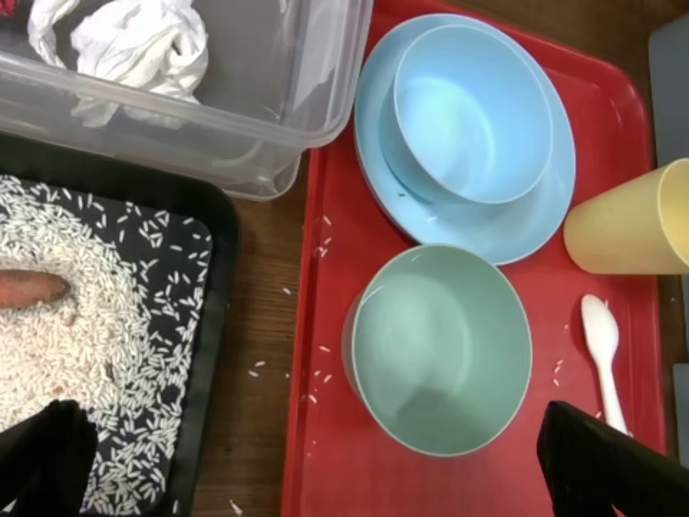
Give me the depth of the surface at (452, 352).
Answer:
31.9 centimetres
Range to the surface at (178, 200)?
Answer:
25.1 centimetres
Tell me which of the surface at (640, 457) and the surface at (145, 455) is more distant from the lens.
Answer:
the surface at (145, 455)
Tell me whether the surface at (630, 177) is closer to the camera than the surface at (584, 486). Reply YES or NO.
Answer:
NO
